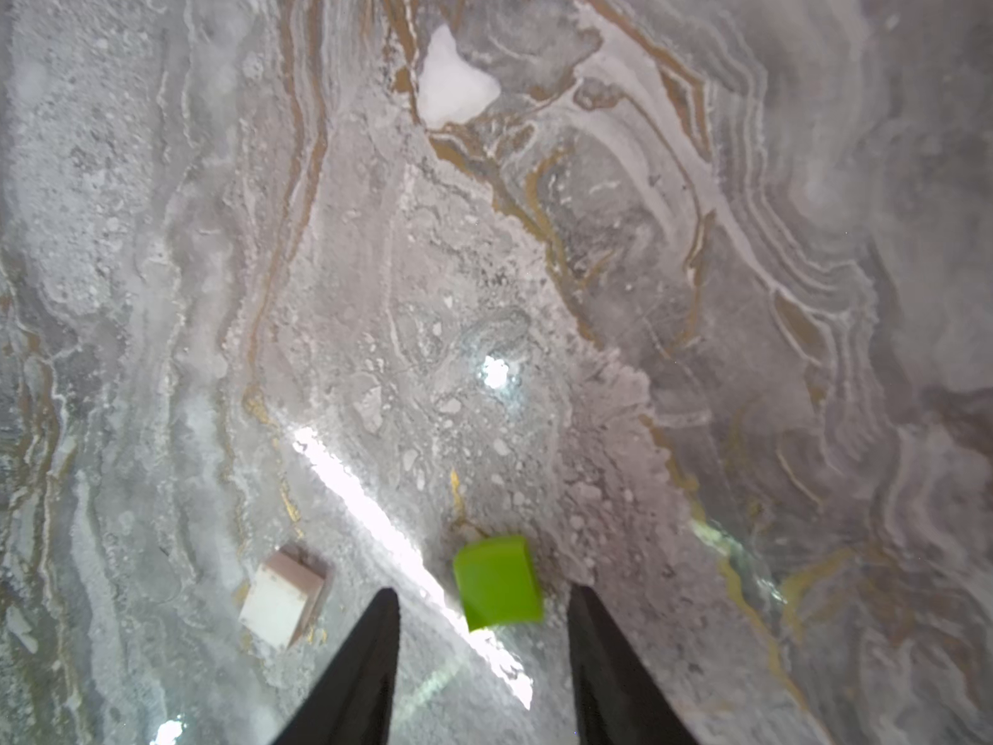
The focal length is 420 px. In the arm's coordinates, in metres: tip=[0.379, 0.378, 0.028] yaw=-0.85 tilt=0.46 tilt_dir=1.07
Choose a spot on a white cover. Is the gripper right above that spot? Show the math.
White cover: at (284, 599)
Where the gripper would land: (485, 602)
Error right in the image ≈ -0.054 m
Error up in the image ≈ -0.005 m
Image right, in the arm's axes = (cos(yaw), sin(yaw)) = (cos(-0.85), sin(-0.85)) = (0.660, -0.751)
Image up, in the arm's axes = (-sin(yaw), cos(yaw)) = (0.751, 0.660)
Move = error right × image right + error up × image up = -0.054 × (0.660, -0.751) + (-0.005) × (0.751, 0.660) = (-0.039, 0.037) m
Target = tip + move = (0.379, 0.378) + (-0.039, 0.037) = (0.340, 0.415) m
Distance to move = √((-0.039)² + 0.037²) = 0.054 m
Lined up (within 0.02 m)? 0.054 ≥ 0.02, so no
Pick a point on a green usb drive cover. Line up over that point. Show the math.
Green usb drive cover: at (496, 580)
Where the gripper would land: (485, 602)
Error right in the image ≈ 0.002 m
Error up in the image ≈ 0.005 m
Image right, in the arm's axes = (cos(yaw), sin(yaw)) = (cos(-0.85), sin(-0.85)) = (0.660, -0.751)
Image up, in the arm's axes = (-sin(yaw), cos(yaw)) = (0.751, 0.660)
Move = error right × image right + error up × image up = 0.002 × (0.660, -0.751) + 0.005 × (0.751, 0.660) = (0.005, 0.002) m
Target = tip + move = (0.379, 0.378) + (0.005, 0.002) = (0.384, 0.380) m
Distance to move = √(0.005² + 0.002²) = 0.005 m
Lined up to begin with (within 0.02 m)? 0.005 < 0.02, so yes
